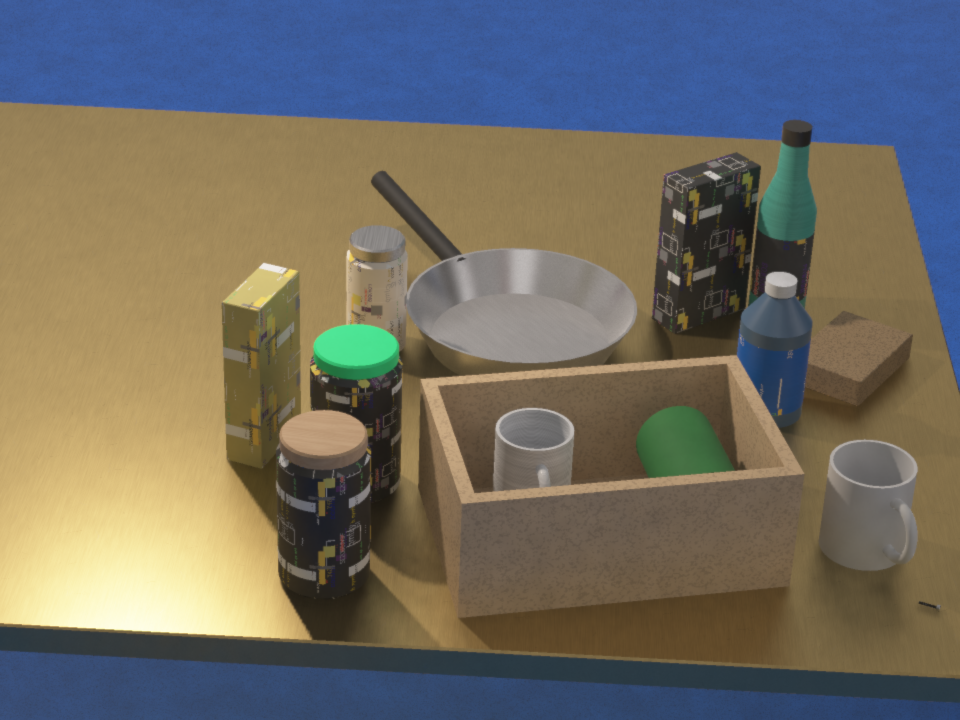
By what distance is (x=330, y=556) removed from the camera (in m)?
1.89

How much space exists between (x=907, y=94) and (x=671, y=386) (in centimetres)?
254.2

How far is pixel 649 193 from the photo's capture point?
2610 mm

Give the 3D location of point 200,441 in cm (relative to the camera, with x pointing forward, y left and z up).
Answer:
(212.3, 26.9, -7.9)

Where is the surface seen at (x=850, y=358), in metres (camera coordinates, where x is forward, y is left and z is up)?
(2.240, -0.377, 0.002)

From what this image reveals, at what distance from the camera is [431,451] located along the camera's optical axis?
1.98m

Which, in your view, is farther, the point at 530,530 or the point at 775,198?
the point at 775,198

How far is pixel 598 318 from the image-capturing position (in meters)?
2.34

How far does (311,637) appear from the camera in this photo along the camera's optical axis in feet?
6.14

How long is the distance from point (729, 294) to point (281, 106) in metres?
2.08

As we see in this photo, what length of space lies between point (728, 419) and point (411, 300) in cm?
40.0

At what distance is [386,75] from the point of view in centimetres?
442.8

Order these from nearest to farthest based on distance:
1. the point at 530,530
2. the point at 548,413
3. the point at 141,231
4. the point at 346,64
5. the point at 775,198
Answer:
the point at 530,530
the point at 548,413
the point at 775,198
the point at 141,231
the point at 346,64

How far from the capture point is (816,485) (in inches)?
82.41

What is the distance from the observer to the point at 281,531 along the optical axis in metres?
1.90

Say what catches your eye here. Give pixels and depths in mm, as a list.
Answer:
- pan [510, 303]: 2365 mm
- bottle [777, 347]: 2129 mm

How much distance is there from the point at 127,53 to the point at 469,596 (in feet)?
9.21

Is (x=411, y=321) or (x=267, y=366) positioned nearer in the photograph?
(x=267, y=366)
